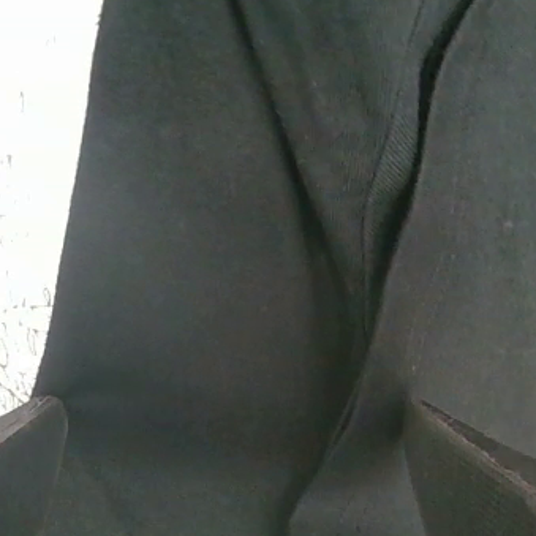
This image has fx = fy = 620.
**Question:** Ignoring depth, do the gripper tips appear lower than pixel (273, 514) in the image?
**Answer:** No.

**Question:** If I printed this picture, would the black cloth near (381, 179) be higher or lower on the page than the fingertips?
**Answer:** In the picture, the black cloth near (381, 179) appears higher than the fingertips.

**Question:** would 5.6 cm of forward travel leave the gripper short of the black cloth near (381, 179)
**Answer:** No

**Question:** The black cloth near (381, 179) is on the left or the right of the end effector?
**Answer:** Right, that's it.

